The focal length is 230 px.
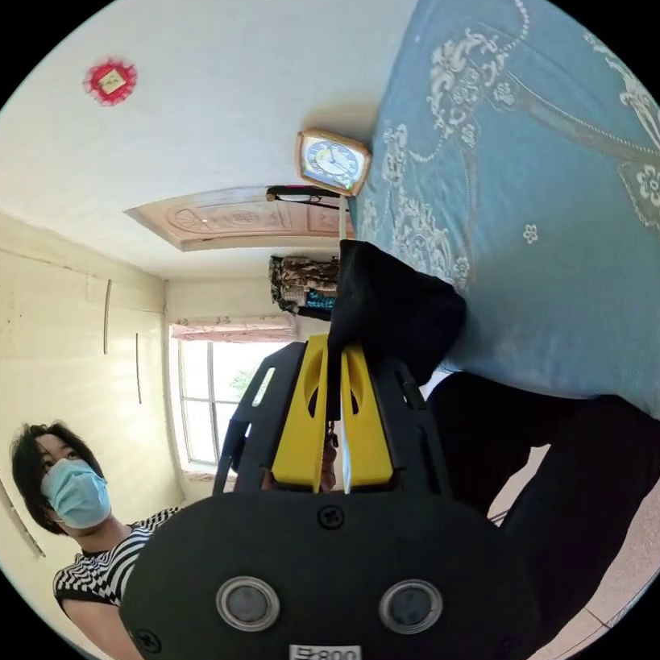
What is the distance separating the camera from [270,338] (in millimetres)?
3492

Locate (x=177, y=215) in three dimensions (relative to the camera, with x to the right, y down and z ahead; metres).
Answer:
(-1.487, -1.143, 1.764)

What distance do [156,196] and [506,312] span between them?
220.4 cm

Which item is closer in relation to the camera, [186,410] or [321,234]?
[321,234]

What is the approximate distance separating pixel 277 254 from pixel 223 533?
2.962 meters

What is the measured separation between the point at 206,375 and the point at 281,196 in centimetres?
347.2

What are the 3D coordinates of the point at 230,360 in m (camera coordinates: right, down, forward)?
(-1.752, 0.526, 3.734)

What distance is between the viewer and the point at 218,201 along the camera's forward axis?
5.360 feet

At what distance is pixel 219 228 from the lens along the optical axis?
218.3cm

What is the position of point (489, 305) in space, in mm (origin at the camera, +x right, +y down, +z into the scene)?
(257, -43, 311)

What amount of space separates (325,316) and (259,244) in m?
1.333

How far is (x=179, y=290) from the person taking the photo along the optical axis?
11.515 ft

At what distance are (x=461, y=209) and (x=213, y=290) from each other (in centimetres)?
392.2

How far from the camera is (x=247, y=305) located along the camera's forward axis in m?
3.564

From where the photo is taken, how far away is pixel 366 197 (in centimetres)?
108.5

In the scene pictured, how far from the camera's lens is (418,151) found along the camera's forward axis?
49.4 cm

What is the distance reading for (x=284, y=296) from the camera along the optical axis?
108.85 inches

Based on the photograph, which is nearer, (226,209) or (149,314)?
(226,209)

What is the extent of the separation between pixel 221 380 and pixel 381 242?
12.546ft

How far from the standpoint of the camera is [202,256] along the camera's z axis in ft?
8.859

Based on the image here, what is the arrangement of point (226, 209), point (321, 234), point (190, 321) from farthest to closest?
1. point (190, 321)
2. point (321, 234)
3. point (226, 209)

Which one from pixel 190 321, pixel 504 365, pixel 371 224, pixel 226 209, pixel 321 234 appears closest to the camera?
pixel 504 365

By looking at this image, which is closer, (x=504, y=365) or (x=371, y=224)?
(x=504, y=365)
